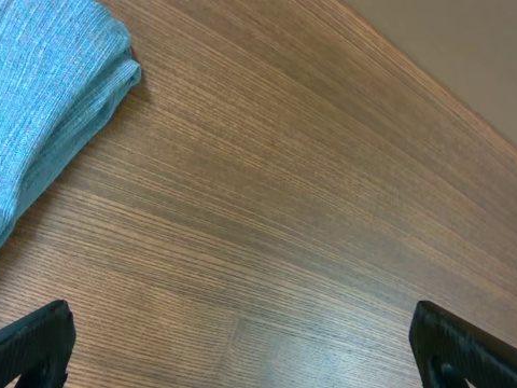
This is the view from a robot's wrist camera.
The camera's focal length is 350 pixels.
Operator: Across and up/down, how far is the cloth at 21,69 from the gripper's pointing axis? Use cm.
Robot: 10.8 cm left / 5.3 cm up.
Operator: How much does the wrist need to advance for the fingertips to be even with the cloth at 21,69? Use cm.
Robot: 10.5 cm.
